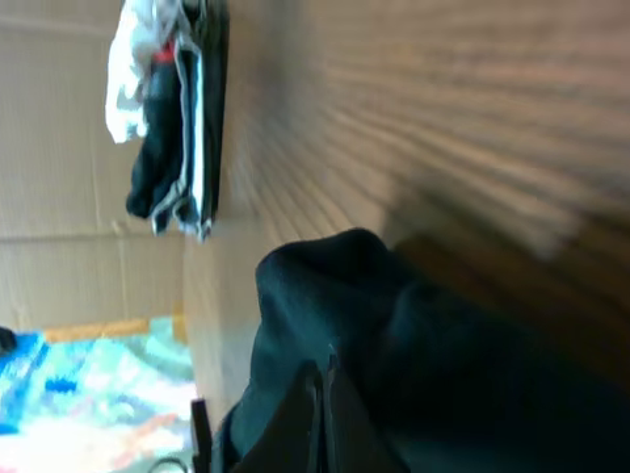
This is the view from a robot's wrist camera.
<question>how far is it the point at 298,209 to the point at 284,411
a: 6.9 cm b: 10.7 cm c: 16.6 cm</question>
<answer>c</answer>
<question>How far is the point at 310,176 from the point at 608,178?
a: 14.9 cm b: 32.1 cm</question>
<answer>a</answer>
<question>Which is farther out, the point at 310,176 or the point at 608,178?
a: the point at 310,176 b: the point at 608,178</question>
<answer>a</answer>
<question>Can you tell how far the point at 298,209 is from the camera?
a: 11.1 cm b: 22.9 cm</question>
<answer>b</answer>
<question>Is the point at 284,411 or the point at 109,254 the nearer one?
a: the point at 109,254 b: the point at 284,411</question>
<answer>b</answer>
